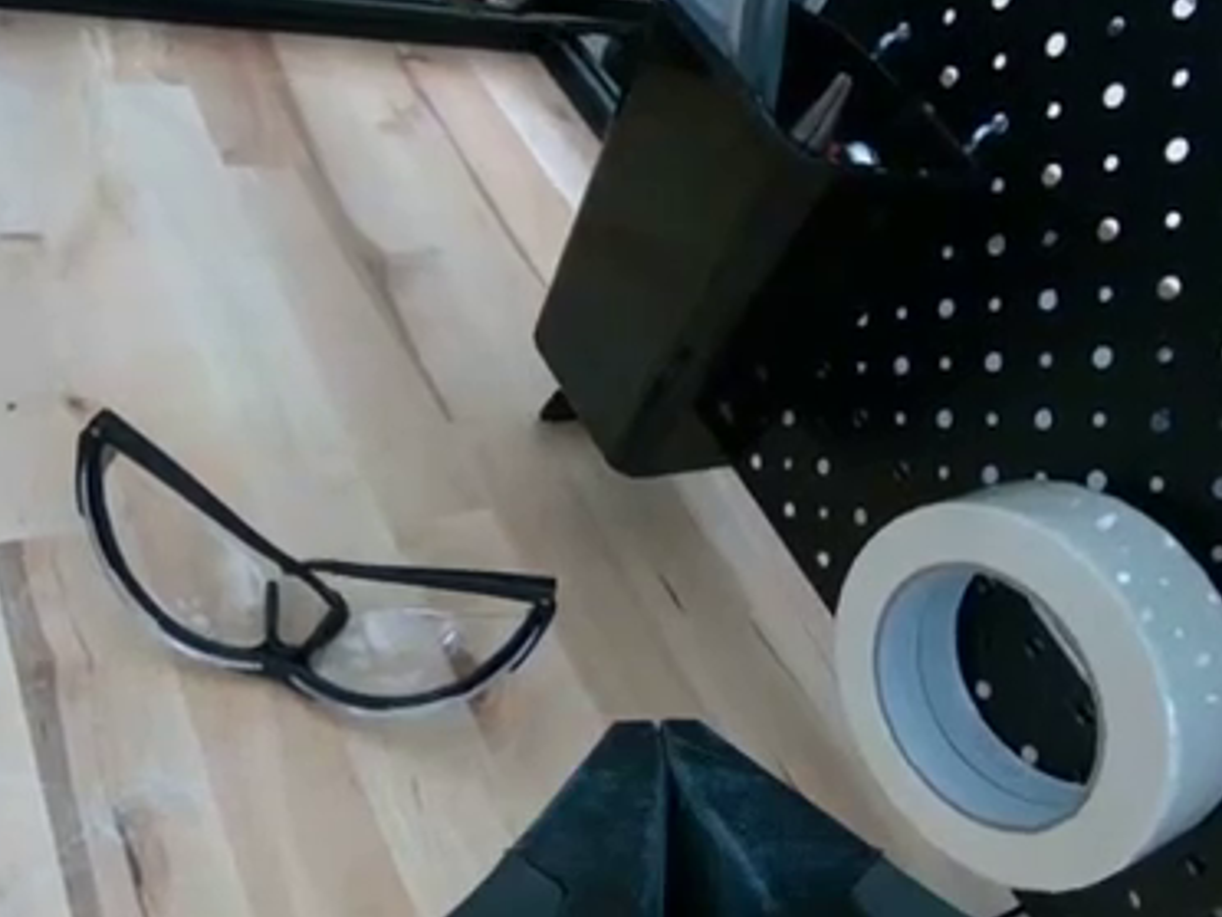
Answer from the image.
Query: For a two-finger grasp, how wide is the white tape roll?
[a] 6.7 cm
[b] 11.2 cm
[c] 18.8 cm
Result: b
